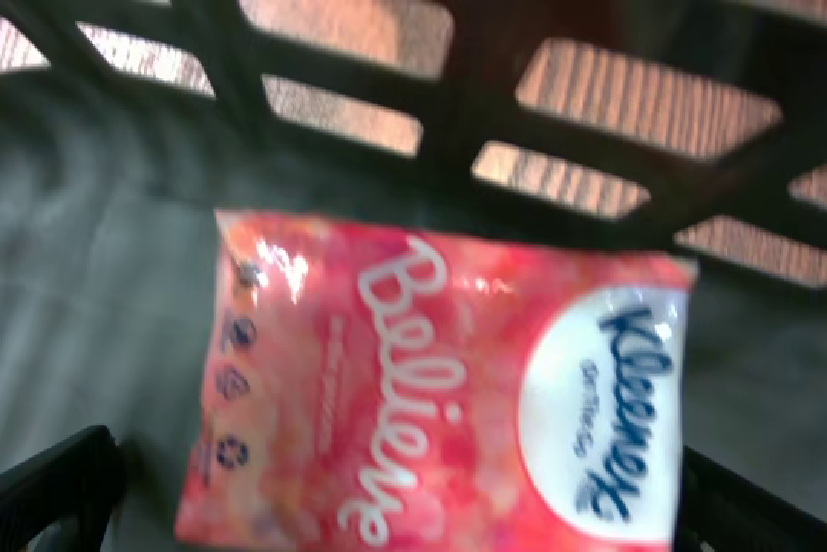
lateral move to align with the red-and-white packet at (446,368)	Right: 1.2 centimeters.
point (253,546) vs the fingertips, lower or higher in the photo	Lower.
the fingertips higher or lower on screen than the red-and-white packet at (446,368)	Lower.
